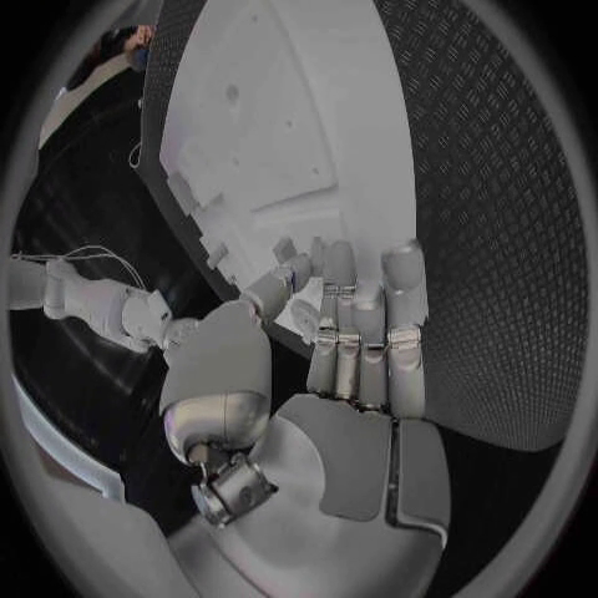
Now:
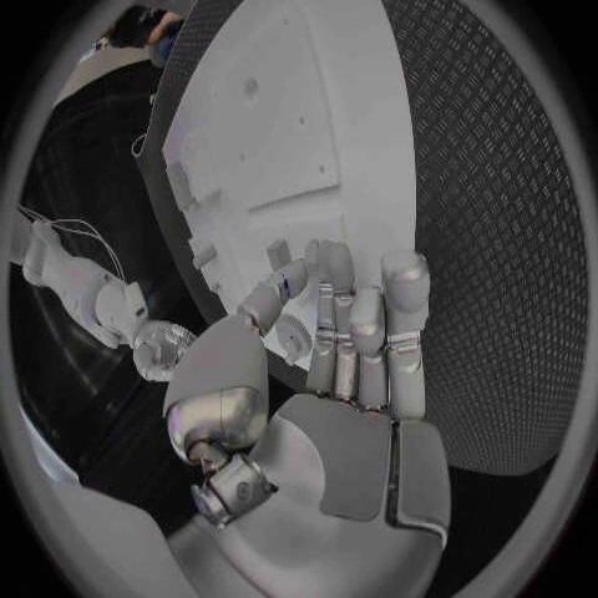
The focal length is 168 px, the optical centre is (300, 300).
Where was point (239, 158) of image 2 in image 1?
[235, 164]
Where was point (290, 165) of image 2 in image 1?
[285, 169]
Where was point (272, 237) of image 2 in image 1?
[277, 235]
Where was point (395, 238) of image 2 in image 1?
[396, 232]
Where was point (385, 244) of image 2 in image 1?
[386, 238]
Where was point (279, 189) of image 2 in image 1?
[277, 192]
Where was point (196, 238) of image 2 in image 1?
[207, 237]
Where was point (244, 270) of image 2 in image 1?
[256, 264]
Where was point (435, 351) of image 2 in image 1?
[440, 333]
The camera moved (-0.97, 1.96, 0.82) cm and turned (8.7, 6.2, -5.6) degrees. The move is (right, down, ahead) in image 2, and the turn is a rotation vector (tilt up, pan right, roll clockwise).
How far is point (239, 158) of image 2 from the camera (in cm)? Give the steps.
In image 1: (235, 164)
Lens distortion: too large to triangulate
Depth ≈ 13.3 cm
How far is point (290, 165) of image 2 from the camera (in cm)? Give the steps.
In image 1: (285, 169)
Lens distortion: too large to triangulate
Depth ≈ 11.1 cm
